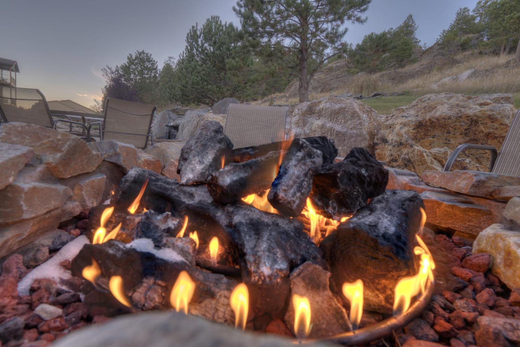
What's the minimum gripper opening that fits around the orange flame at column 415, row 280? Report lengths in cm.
Looks like 5.6 cm.
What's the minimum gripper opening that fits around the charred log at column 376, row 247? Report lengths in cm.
Looks like 16.7 cm.
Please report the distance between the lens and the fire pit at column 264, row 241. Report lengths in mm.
Close to 560 mm.
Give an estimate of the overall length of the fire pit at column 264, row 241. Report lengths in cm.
About 68.2 cm.
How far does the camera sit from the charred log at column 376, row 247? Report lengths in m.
It's about 0.523 m away.
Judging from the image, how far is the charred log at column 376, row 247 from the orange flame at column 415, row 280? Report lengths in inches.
roughly 3.4 in
